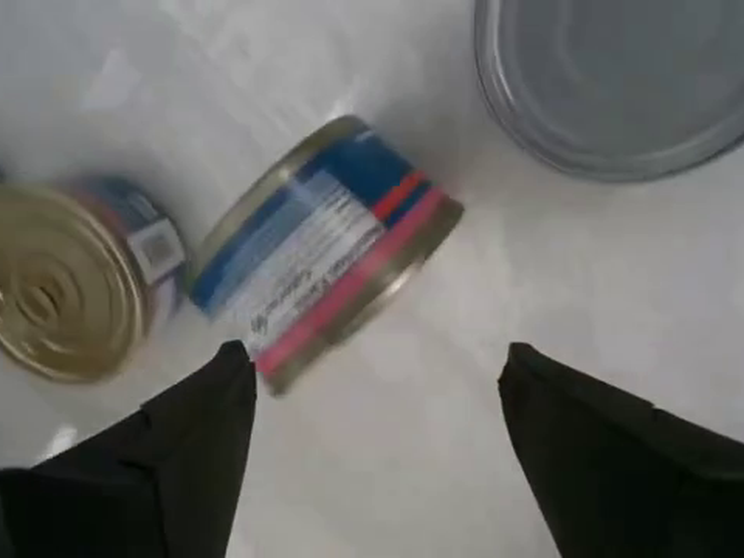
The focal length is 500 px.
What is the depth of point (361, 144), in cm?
13.7
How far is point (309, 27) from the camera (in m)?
0.179
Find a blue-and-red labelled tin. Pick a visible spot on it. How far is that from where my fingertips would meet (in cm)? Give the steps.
Where the fingertips would meet: at (377, 372), depth ≈ 11.0 cm
Blue-and-red labelled tin: at (344, 217), depth ≈ 12.6 cm
Forward = object depth - fingertip depth = 12.6 - 11.0 = 1.6 cm
Right of the fingertips ≈ -0.6 cm
Down from the fingertips ≈ -3.6 cm
Distance = √(forward² + right² + down²) = √(1.6² + (-0.6)² + (-3.6)²) = 4.0 cm
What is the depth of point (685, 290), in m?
0.183
